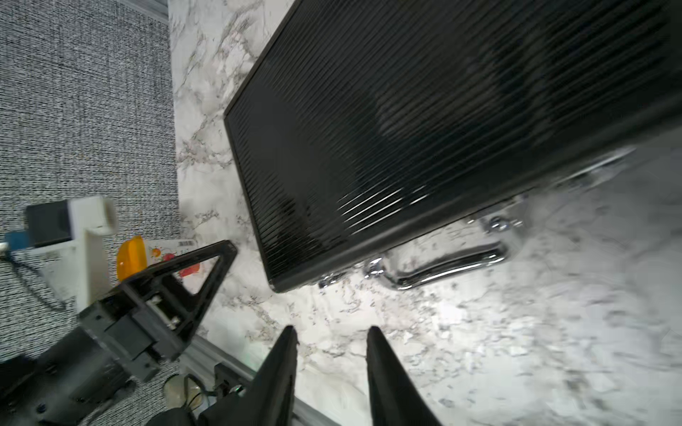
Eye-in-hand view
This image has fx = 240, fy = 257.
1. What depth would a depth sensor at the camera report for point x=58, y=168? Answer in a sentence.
Point x=58, y=168 appears at a camera distance of 18.0 inches.
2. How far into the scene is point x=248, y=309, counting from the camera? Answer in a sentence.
Seen from the camera, point x=248, y=309 lies at a depth of 14.9 inches.
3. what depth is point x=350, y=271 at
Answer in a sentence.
In camera coordinates, point x=350, y=271 has a depth of 9.9 inches.
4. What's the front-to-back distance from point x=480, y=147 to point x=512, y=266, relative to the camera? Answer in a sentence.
Behind point x=480, y=147, at a greater camera distance, sits point x=512, y=266, by 1.5 inches.
